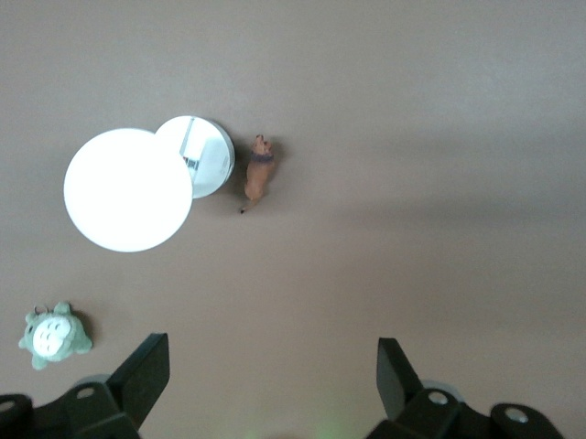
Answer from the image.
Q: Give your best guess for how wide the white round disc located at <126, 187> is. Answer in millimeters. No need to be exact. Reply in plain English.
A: The span of the white round disc located at <126, 187> from edge to edge is 116 millimeters.
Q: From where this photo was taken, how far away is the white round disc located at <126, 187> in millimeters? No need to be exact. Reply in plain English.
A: Seen from the camera, the white round disc located at <126, 187> lies at a depth of 332 millimeters.
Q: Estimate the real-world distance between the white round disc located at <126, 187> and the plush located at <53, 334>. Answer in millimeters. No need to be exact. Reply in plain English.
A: The Euclidean distance from the white round disc located at <126, 187> to the plush located at <53, 334> measures 404 millimeters.
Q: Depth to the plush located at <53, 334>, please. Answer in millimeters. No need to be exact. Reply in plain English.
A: By my estimate, the plush located at <53, 334> is 576 millimeters from the camera.
